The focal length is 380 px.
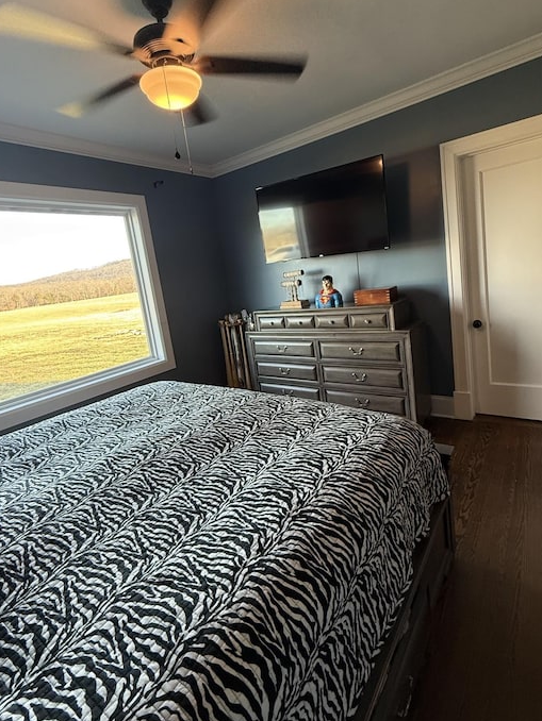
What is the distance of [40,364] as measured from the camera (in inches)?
116

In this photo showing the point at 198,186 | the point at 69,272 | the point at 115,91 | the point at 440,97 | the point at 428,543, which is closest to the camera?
the point at 428,543

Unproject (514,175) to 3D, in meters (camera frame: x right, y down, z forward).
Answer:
(1.69, -1.29, 2.47)

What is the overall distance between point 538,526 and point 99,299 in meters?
3.37

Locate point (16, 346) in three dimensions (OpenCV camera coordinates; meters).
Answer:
(-1.87, -0.12, 2.80)

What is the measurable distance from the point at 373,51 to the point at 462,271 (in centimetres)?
159

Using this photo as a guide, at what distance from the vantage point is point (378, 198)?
9.01ft

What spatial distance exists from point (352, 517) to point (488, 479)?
65.1 inches

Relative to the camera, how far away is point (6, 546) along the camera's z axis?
3.59ft

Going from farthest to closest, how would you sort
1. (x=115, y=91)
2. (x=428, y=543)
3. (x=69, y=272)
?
(x=69, y=272)
(x=115, y=91)
(x=428, y=543)

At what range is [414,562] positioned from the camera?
135cm

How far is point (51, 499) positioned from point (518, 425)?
299cm

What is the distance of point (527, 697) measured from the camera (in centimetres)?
128

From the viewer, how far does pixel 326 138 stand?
311cm

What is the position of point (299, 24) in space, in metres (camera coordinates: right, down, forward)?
(0.14, -1.68, 1.73)

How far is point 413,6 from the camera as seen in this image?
1.68 m

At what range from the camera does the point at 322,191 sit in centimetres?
298

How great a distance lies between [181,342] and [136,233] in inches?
43.5

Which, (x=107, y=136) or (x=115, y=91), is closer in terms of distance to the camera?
(x=115, y=91)

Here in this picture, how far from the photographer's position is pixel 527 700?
127 cm

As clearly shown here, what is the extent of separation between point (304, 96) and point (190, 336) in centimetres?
234

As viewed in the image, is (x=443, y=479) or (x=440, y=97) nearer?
(x=443, y=479)

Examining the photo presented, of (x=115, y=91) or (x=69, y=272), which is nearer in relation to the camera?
(x=115, y=91)
